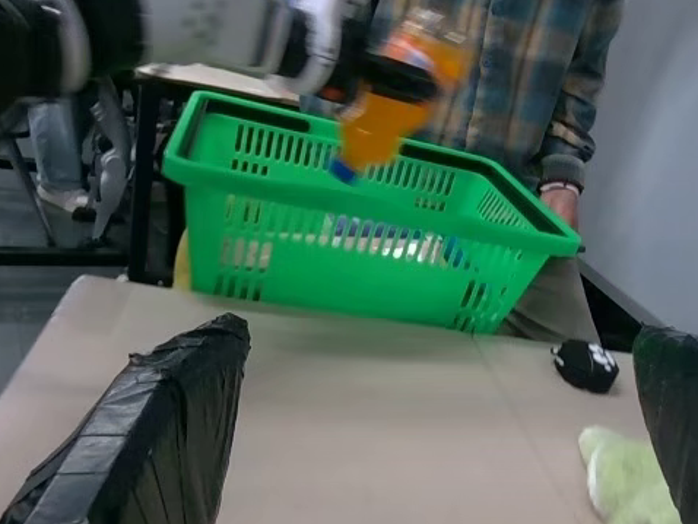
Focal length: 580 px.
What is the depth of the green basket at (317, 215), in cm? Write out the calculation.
Physical span ≈ 34.6 cm
Edge pixels: (187, 188), (543, 263)
Span in pixels = √((543 − 187)² + (263 − 188)²) = 364 px
Distance = focal length × physical span ÷ span in pixels = 580 × 34.6 ÷ 364 = 55.1 cm
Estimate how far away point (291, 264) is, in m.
0.538
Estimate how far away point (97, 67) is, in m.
0.300
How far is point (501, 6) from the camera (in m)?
0.843
